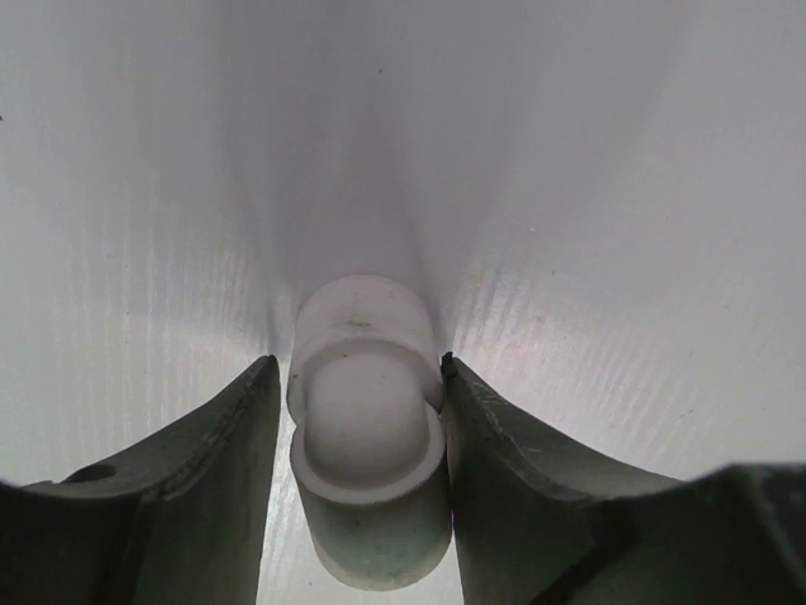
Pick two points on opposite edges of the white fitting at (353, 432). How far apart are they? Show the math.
Real size ≈ 3.1 cm
Endpoints: (293, 437), (440, 427)
Size in the image = sqrt((440 - 293)^2 + (437 - 427)^2) = 147 px
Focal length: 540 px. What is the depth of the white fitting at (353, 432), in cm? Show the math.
Depth = focal length * real size / size in the image = 540 * 3.1 / 147 = 11.4 cm
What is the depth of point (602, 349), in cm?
15.3
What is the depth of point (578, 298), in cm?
14.4
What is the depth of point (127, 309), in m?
0.145
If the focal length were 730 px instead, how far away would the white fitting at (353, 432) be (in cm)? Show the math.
Depth = focal length * real size / size in the image = 730 * 3.1 / 147 = 15.4 cm
